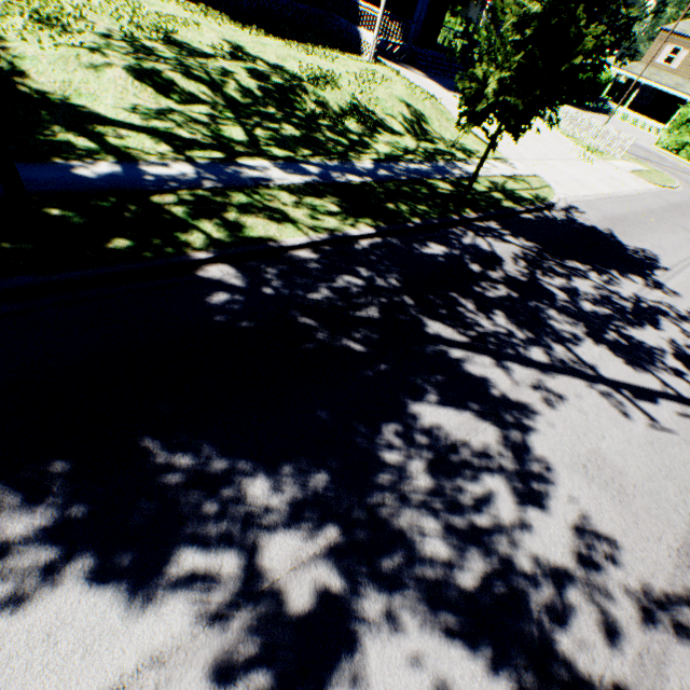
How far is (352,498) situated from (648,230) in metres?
16.2

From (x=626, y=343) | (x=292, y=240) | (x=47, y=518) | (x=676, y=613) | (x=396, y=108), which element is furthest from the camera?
(x=396, y=108)

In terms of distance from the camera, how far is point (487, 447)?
454 centimetres

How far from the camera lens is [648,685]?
3.21 metres

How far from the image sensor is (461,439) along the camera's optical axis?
178 inches

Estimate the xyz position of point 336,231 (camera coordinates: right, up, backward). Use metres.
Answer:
(-0.16, 2.32, -7.03)

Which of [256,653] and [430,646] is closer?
[256,653]

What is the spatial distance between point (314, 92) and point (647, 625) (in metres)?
15.1

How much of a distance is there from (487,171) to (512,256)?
5.74 meters

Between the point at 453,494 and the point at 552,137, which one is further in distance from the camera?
the point at 552,137

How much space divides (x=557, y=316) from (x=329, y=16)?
23.4 metres

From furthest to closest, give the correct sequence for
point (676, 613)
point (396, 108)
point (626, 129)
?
point (626, 129)
point (396, 108)
point (676, 613)

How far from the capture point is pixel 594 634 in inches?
133

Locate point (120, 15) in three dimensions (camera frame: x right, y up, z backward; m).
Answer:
(-7.09, 10.39, -10.88)

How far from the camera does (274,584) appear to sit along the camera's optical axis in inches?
118

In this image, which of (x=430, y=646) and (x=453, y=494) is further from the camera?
(x=453, y=494)

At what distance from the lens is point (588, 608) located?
3.52 metres

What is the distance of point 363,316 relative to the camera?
5.66 metres

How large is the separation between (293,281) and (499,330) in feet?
12.6

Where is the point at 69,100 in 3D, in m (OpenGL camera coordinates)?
(-6.20, 5.50, -7.77)

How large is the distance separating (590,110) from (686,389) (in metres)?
48.1

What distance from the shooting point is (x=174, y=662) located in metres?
2.53

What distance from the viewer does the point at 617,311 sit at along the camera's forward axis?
8094mm
